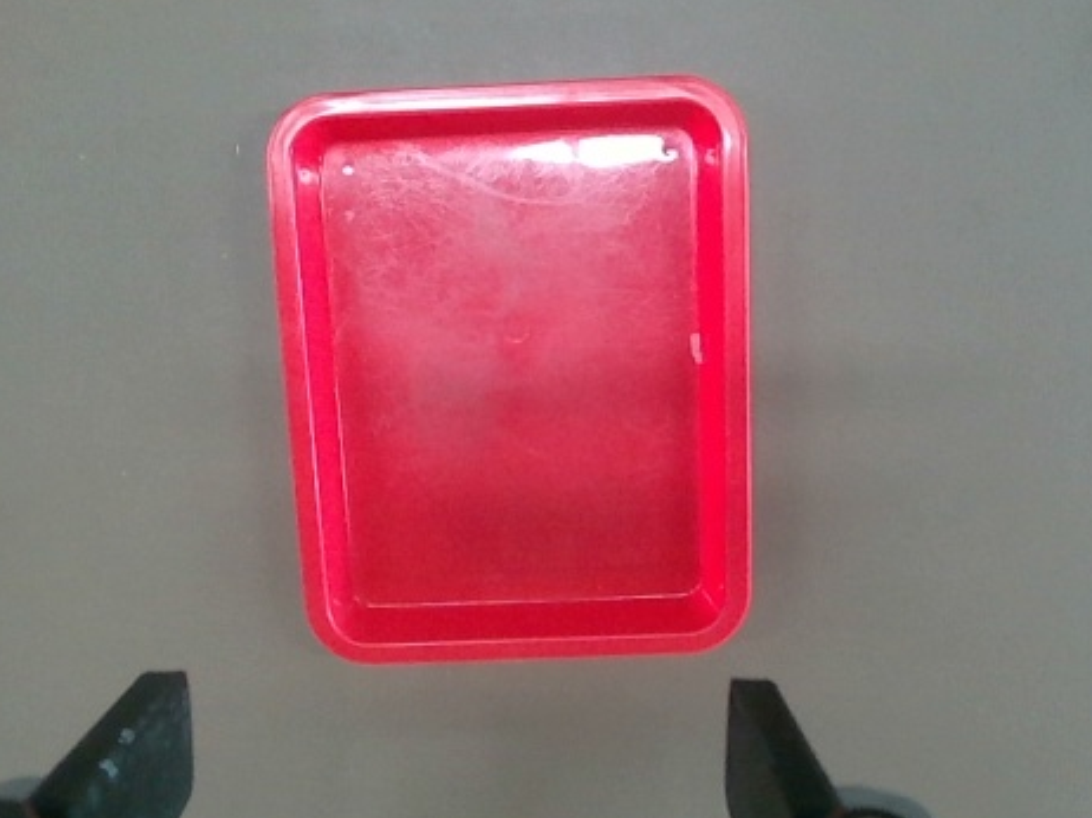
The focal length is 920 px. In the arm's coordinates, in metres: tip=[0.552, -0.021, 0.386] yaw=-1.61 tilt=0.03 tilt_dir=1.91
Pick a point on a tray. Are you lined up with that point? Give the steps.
Tray: at (511, 388)
Spot straight below the gripper: (523, 382)
Offset right in the picture ≈ -0.007 m
Offset up in the picture ≈ -0.004 m
Picture right, in the arm's axes = (cos(yaw), sin(yaw)) = (cos(-1.61), sin(-1.61)) = (-0.039, -0.999)
Picture up, in the arm's axes = (-sin(yaw), cos(yaw)) = (0.999, -0.039)
Move = offset right × picture right + offset up × picture up = -0.007 × (-0.039, -0.999) + (-0.004) × (0.999, -0.039) = (-0.004, 0.007) m
New position = tip + move = (0.552, -0.021) + (-0.004, 0.007) = (0.548, -0.014) m
Length of the move = √((-0.004)² + 0.007²) = 0.008 m
Lined up (within 0.02 m)? 0.008 < 0.02, so yes
